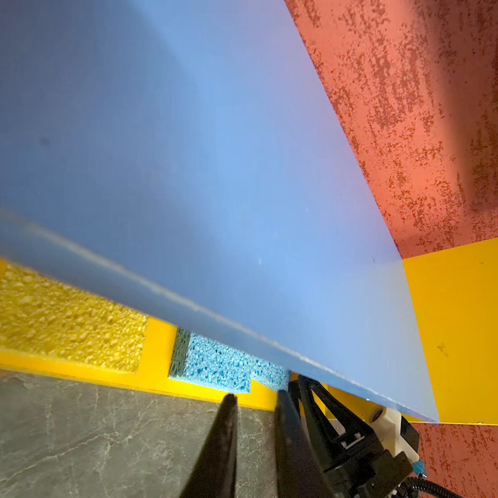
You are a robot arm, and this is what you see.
The lateral move that lines the hand up with the yellow sponge @ (x=40, y=317) is 3.9 in left.
The blue sponge @ (x=208, y=364) is at a depth of 8.2 in.
To be in line with the blue sponge @ (x=208, y=364), the fingertips should slide 1.4 in left.
To be level with the yellow sponge @ (x=40, y=317), the gripper must still advance 1.5 in.
